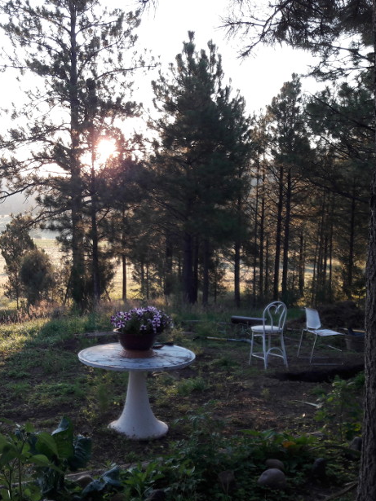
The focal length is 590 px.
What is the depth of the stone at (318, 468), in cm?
443.4
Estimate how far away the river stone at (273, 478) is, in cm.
431.4
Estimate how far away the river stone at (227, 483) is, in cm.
415.4
